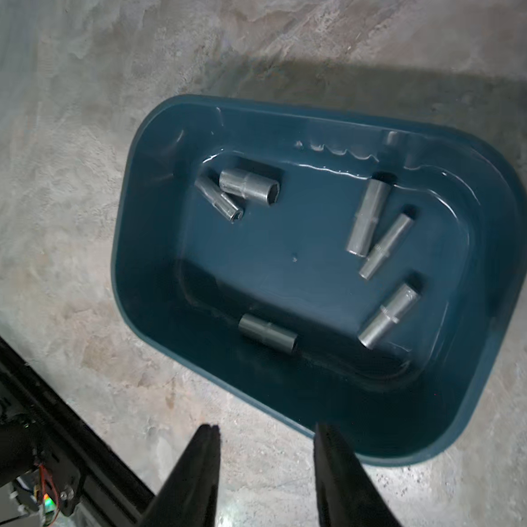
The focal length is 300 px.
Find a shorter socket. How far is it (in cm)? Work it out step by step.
Location: (394, 310)
Edges: (362, 343), (413, 289)
Span in pixels = √((413 − 362)² + (343 − 289)²) = 74 px
True span ≈ 4.8 cm
Depth = focal length × true span / span in pixels = 300 × 4.8 / 74 = 19.5 cm
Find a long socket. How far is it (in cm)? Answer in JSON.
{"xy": [376, 194], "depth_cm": 19.9}
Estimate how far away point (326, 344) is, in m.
0.22
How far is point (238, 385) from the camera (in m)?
0.18
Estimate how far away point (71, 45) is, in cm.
30.9
